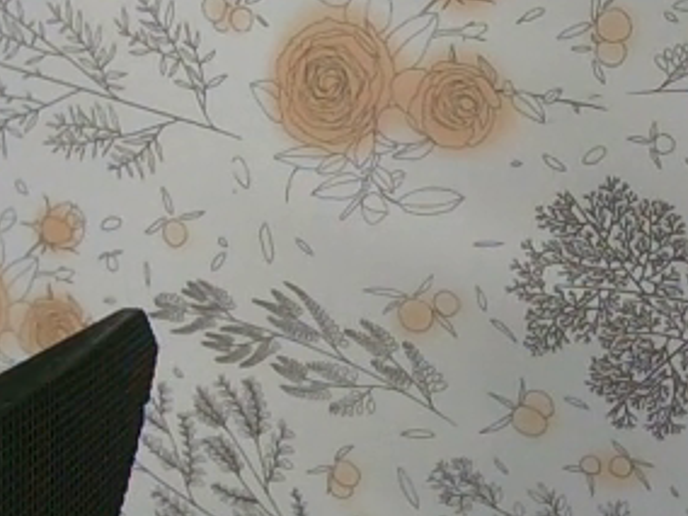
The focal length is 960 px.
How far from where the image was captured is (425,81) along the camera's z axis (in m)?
0.288

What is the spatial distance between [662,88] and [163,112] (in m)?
0.164

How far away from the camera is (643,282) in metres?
0.271

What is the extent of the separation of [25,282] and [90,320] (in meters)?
0.030

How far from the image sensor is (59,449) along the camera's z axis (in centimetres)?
11.7

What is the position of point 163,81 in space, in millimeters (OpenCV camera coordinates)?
(-60, -60, 323)

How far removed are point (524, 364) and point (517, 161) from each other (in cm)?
6.2

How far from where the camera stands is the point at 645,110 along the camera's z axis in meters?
0.264

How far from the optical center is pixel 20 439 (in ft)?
0.350

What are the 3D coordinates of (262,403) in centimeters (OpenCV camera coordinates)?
(-2.7, 4.9, 32.7)

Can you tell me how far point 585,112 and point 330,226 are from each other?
0.089 m

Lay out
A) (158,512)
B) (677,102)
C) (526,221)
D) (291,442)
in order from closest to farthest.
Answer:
(677,102), (526,221), (291,442), (158,512)

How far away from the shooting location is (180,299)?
33.3cm

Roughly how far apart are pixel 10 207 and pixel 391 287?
14.8 cm

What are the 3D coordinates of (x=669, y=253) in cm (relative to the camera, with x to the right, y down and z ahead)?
(9.4, -0.1, 26.7)

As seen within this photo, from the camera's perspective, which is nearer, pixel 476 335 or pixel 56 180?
pixel 476 335

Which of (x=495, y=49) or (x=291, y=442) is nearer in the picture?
(x=495, y=49)

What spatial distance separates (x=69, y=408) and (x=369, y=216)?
189 mm

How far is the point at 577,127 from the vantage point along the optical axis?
10.71 inches

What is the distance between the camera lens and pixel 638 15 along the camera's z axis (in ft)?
0.854

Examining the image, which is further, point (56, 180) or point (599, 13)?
point (56, 180)

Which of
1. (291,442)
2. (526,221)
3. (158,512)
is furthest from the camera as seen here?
(158,512)

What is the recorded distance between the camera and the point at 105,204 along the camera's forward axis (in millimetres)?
339
